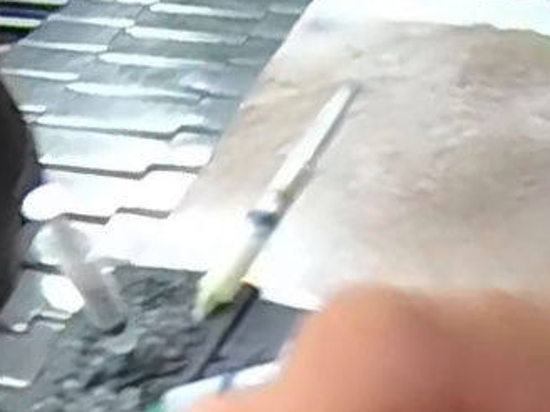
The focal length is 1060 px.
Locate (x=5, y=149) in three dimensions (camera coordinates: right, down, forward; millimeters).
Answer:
(-188, -39, 743)

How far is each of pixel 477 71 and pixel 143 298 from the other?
1.255 feet

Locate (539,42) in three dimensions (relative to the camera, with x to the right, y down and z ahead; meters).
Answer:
(0.214, -0.132, 0.858)

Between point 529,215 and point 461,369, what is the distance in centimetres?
53.7

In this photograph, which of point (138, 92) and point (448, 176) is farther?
point (138, 92)

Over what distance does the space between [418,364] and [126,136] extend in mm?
779

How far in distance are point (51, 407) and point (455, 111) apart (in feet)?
1.31

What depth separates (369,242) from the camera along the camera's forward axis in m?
0.64

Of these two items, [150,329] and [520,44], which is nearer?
[150,329]

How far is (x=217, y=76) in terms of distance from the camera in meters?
0.99

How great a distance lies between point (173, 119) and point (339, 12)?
170 mm

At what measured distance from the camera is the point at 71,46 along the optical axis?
3.406ft

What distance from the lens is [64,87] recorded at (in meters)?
0.97

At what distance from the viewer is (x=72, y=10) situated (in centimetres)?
110.8

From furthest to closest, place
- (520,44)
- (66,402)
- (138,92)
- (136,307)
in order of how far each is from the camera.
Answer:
(138,92), (520,44), (136,307), (66,402)

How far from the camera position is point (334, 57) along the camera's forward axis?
2.764 ft

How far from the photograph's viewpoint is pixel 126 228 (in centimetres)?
75.5

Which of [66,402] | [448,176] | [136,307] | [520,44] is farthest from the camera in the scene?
[520,44]

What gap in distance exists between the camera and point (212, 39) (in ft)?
3.41

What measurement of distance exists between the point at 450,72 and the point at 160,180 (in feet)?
0.78

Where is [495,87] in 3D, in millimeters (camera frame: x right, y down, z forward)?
(164, -88, 787)

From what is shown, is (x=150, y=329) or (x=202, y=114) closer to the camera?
(x=150, y=329)

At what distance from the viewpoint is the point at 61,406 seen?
47.8cm
